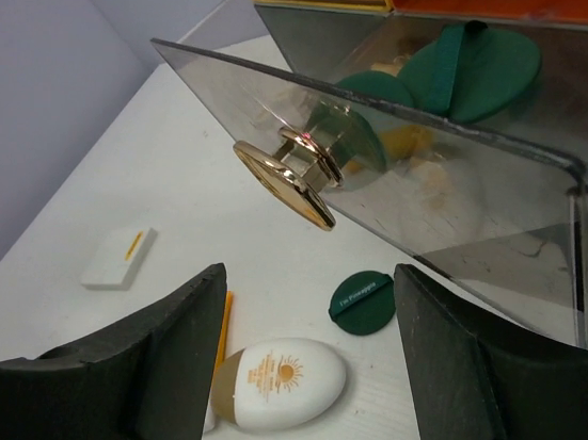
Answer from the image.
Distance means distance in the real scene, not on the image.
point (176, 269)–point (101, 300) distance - 0.102 meters
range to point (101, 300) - 0.472 meters
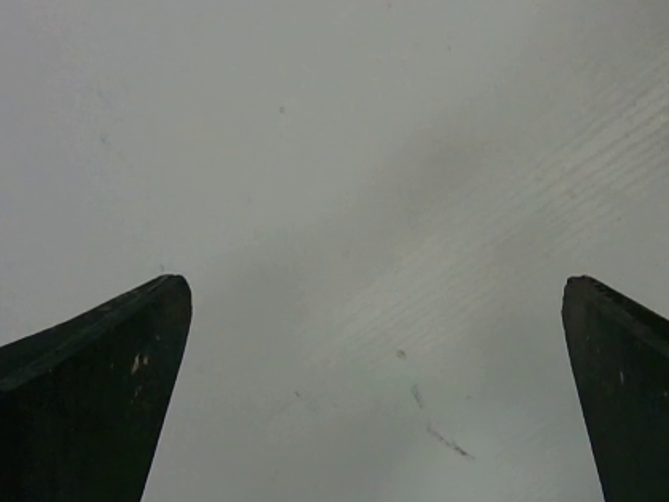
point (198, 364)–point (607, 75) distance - 0.281 meters
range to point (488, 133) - 0.330 meters
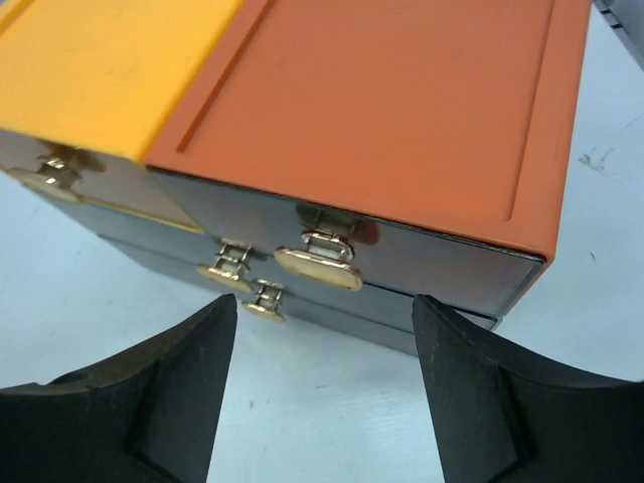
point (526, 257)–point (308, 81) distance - 0.118 meters
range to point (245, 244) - 0.223 meters
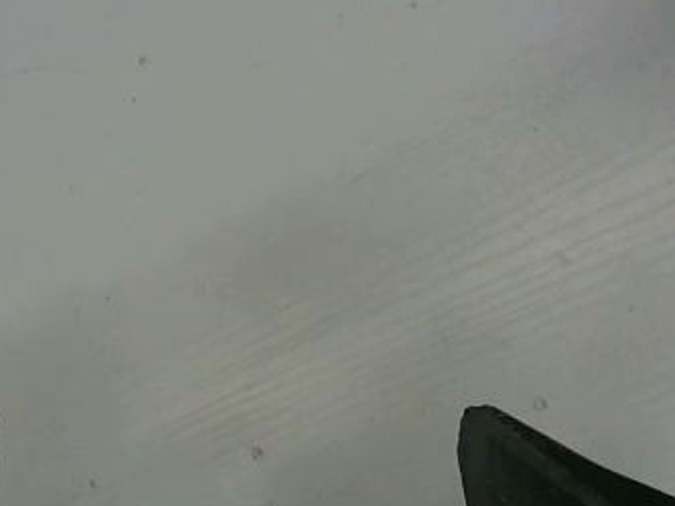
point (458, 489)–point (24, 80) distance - 0.222 meters
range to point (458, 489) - 0.242 meters
